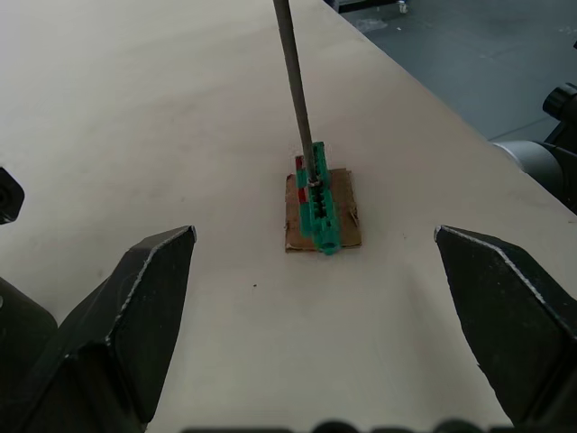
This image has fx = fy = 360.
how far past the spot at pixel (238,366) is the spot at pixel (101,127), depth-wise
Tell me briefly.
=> 102 mm.
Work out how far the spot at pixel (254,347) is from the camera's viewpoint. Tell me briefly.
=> Approximately 109 mm.
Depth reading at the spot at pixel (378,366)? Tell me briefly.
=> That's 100 mm.
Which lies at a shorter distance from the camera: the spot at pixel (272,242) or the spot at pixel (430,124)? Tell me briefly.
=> Should be the spot at pixel (272,242).
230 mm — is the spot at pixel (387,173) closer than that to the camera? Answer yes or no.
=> yes
